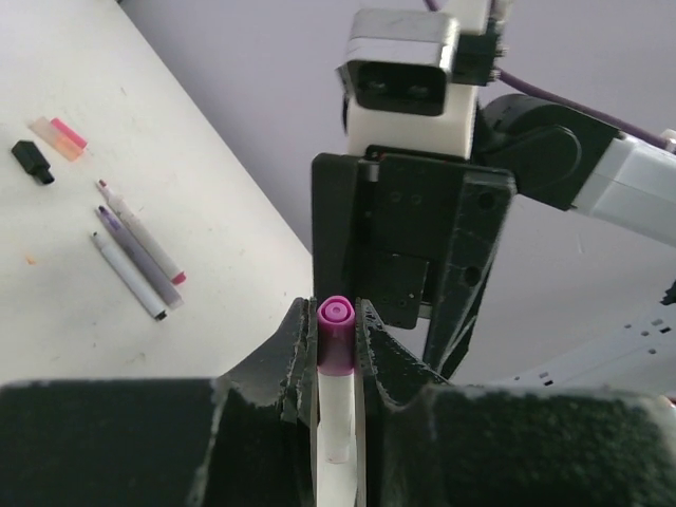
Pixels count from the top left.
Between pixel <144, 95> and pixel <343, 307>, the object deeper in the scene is pixel <144, 95>.
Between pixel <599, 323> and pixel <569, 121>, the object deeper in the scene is pixel <599, 323>.
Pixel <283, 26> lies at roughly 631 millimeters from the camera.
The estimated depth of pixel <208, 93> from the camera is 675 millimeters.
